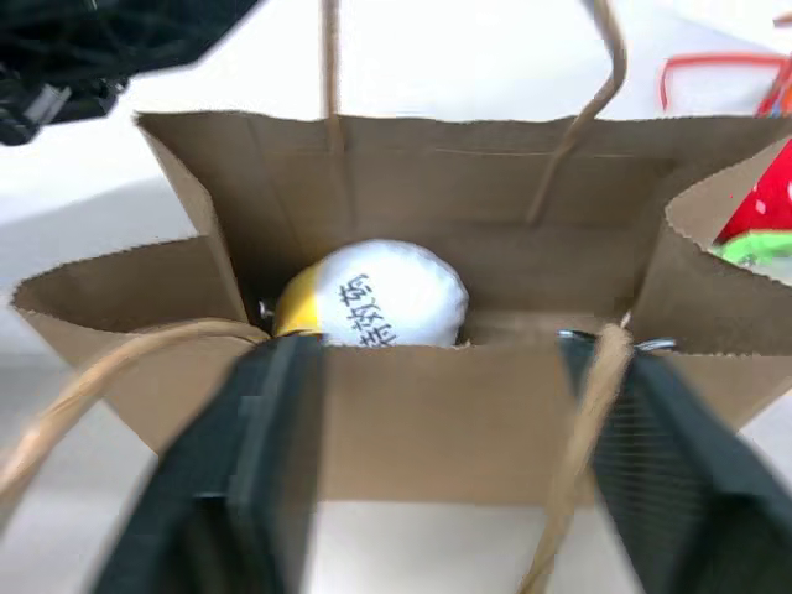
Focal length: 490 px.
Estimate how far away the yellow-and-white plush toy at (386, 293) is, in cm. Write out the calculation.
True span ≈ 8.4 cm
Edges: (287, 288), (468, 298)
Apparent span = √((468 − 287)² + (298 − 288)²) = 181 px
Depth = focal length × true span / apparent span = 490 × 8.4 / 181 = 22.7 cm
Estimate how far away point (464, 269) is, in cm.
23.8
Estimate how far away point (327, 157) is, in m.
0.196
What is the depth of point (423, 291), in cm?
21.3
